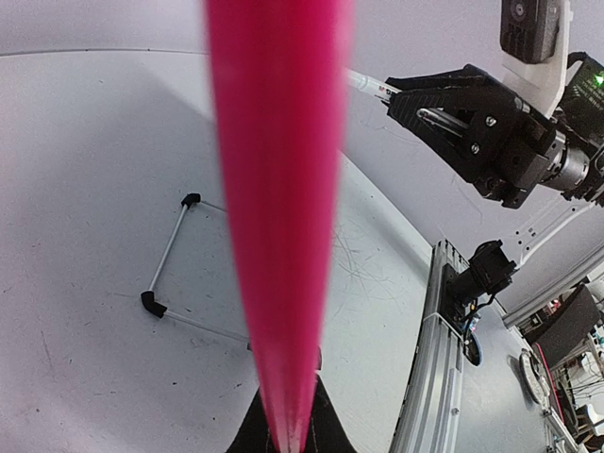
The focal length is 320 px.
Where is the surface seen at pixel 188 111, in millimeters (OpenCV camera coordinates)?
(-170, -175, 479)

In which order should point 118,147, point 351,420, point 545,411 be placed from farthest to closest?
1. point 545,411
2. point 118,147
3. point 351,420

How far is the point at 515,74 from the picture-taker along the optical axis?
156 millimetres

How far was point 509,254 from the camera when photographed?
0.476m

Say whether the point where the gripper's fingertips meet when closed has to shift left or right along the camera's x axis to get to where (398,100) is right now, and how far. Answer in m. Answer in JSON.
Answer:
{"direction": "right", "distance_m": 0.058}

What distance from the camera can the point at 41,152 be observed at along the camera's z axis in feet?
0.871

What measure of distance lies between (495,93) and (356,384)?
306 mm

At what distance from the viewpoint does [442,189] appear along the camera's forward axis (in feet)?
2.290

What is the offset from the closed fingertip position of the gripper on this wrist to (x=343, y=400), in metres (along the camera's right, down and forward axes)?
(0.051, 0.134, 0.200)

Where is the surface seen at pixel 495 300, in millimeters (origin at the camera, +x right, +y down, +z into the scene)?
(536, 212, 720)

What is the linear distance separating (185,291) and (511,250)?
51.9 centimetres

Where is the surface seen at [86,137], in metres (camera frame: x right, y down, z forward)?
(-0.246, -0.099, 0.318)

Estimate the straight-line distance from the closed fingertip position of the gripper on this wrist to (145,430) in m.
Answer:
0.169

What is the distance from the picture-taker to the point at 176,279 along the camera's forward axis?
11.21 inches

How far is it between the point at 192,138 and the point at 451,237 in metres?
0.625

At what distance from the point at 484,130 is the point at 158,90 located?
1.583 ft

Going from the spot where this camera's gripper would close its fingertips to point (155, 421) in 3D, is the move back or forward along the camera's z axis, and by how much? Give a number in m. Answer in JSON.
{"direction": "forward", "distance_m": 0.095}

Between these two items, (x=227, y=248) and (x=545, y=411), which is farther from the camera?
(x=545, y=411)

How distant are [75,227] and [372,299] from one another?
0.379 metres

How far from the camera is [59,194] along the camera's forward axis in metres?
0.255

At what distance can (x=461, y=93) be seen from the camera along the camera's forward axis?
0.154 m

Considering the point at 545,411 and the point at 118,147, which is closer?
the point at 118,147

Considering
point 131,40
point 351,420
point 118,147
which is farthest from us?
point 131,40

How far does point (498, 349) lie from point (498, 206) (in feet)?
1.078

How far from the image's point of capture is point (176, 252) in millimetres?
304

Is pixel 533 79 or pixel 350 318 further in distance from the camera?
pixel 350 318

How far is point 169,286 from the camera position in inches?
10.84
